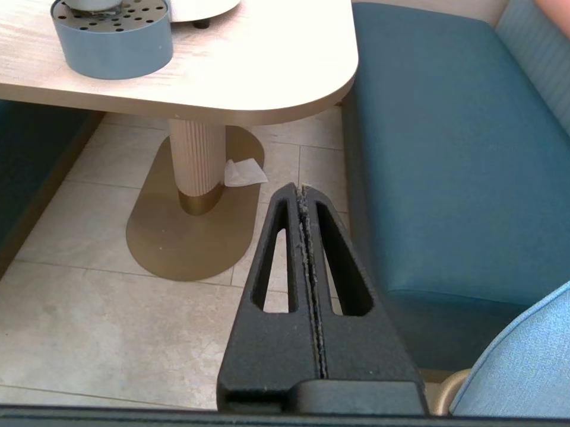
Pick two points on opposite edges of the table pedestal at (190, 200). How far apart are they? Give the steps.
Physical span ≈ 38.2 cm
Endpoints: (140, 192), (256, 211)
Span in pixels = √((256 − 140)² + (211 − 192)²) = 118 px
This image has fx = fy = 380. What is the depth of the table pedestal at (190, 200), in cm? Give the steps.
Depth = focal length × physical span ÷ span in pixels = 380 × 38.2 ÷ 118 = 123.0 cm
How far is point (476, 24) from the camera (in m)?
1.239
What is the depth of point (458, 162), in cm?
79.5
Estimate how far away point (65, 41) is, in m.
0.385
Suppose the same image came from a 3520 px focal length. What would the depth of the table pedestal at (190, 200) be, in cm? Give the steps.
Depth = focal length × physical span ÷ span in pixels = 3520 × 38.2 ÷ 118 = 1139.5 cm
